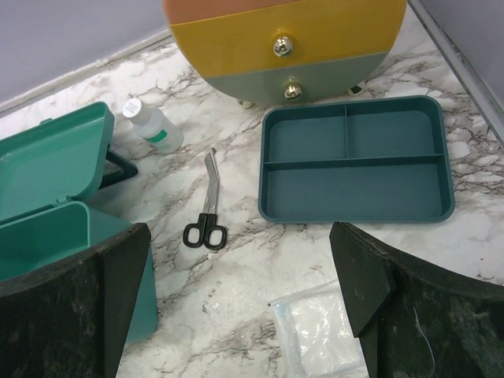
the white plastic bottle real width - 1.7 inches
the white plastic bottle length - 3.9 inches
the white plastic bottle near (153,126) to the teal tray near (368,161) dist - 11.0 inches
